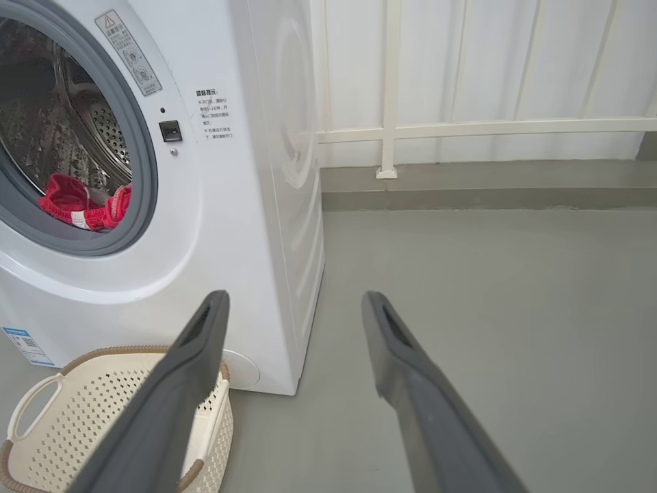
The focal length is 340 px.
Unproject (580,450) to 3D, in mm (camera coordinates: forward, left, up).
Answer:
(497, -346, -281)

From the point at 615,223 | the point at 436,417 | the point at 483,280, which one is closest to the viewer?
the point at 436,417

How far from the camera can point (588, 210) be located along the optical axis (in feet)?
3.373

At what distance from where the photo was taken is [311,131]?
2.104ft

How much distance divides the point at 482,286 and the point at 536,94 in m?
0.672

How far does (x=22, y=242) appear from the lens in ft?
1.498

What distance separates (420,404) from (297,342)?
1.681 ft

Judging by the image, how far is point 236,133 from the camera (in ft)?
1.057

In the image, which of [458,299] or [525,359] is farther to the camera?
[458,299]

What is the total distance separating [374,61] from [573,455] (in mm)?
1032

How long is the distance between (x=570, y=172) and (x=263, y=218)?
1.120 m

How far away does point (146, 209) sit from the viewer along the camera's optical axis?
0.400m

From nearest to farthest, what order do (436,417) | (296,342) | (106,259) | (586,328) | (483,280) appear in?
(436,417)
(106,259)
(296,342)
(586,328)
(483,280)

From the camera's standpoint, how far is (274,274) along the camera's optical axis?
1.379ft

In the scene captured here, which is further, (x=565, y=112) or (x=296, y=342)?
(x=565, y=112)

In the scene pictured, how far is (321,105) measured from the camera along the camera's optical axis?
110.8 cm

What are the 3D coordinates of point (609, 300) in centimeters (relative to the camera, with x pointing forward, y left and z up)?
(73.8, -56.1, -10.8)

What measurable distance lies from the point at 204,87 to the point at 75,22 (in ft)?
0.495

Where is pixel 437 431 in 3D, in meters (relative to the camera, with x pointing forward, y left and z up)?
(0.065, -0.020, -0.035)

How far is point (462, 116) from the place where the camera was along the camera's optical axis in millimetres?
1126

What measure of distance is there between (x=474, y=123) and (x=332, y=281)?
2.225 ft

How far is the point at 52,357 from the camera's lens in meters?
0.593

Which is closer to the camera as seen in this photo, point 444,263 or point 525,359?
point 525,359
